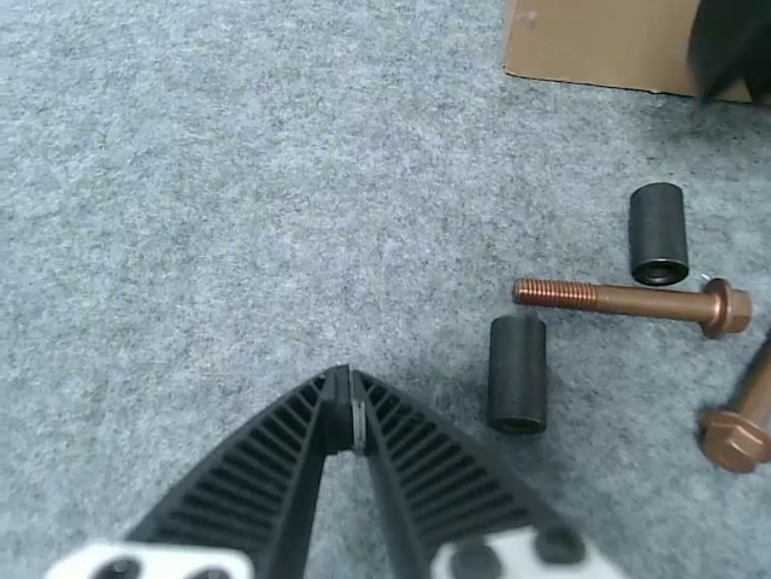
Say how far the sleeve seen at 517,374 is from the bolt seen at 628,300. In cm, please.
It's about 3.9 centimetres.

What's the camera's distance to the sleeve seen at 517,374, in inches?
I'd estimate 5.4 inches.

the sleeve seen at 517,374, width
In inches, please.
I'd say 0.6 inches.

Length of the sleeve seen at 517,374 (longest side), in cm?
That's around 3.0 centimetres.

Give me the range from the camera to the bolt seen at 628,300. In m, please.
Estimated at 0.149 metres.

